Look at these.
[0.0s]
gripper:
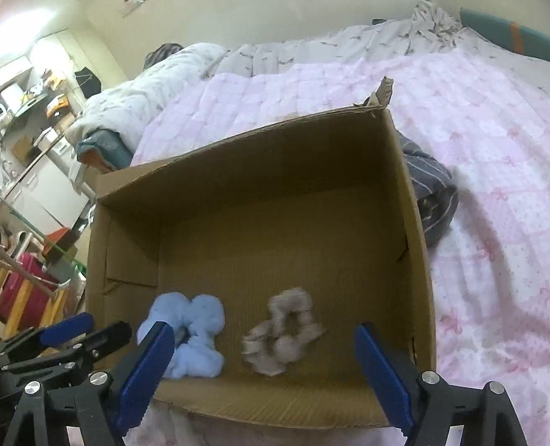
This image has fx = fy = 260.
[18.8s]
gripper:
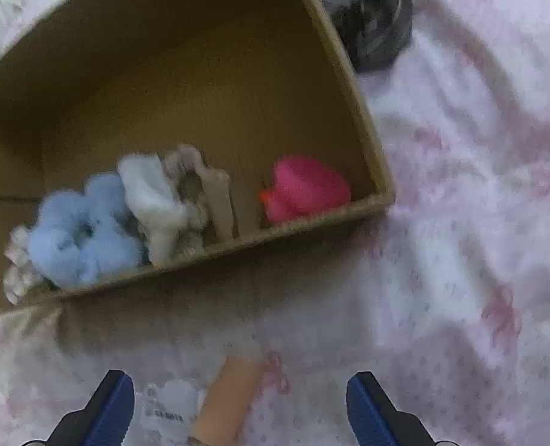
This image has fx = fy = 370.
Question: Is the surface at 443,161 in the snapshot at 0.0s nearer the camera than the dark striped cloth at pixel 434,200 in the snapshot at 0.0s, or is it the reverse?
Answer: The dark striped cloth at pixel 434,200 in the snapshot at 0.0s, it seems.

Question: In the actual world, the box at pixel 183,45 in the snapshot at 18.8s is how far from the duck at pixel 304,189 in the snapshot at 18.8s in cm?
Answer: Best guess: 16.3cm.

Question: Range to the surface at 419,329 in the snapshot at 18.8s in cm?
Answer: Maybe 15.9cm.

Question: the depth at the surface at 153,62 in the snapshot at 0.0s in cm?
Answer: Estimated at 94.8cm.

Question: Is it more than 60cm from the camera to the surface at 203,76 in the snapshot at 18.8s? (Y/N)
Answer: N

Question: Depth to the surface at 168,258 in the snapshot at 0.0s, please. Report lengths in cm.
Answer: 29.1cm.

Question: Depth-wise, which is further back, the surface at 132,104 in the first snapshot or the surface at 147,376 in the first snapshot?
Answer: The surface at 132,104 in the first snapshot lies farther out.

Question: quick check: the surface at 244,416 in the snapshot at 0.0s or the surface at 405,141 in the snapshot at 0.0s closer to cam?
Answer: The closer one is the surface at 244,416 in the snapshot at 0.0s.

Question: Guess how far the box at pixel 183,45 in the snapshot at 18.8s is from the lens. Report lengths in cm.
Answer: Estimated at 26.1cm.

